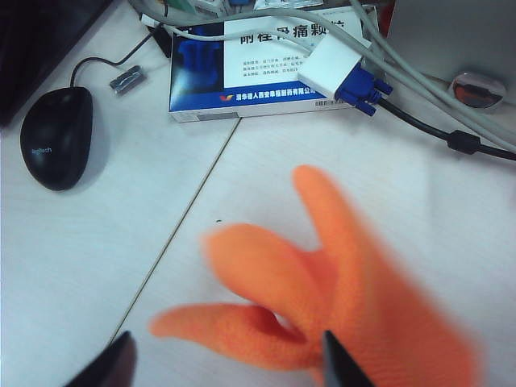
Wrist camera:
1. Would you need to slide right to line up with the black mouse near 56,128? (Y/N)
N
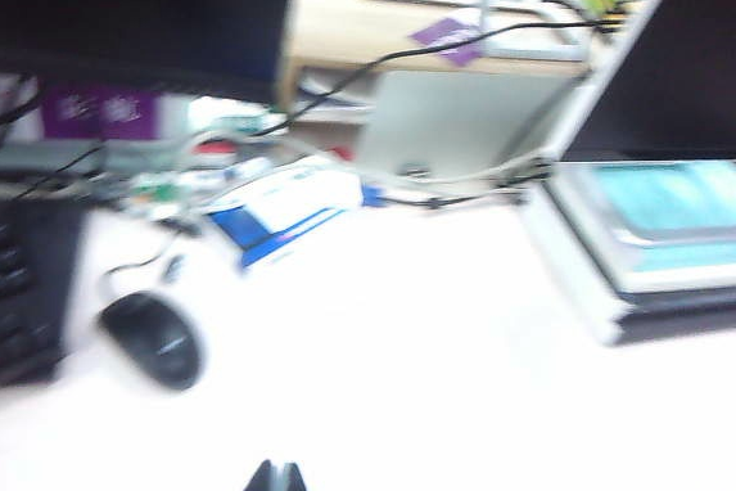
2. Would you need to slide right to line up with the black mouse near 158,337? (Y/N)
N
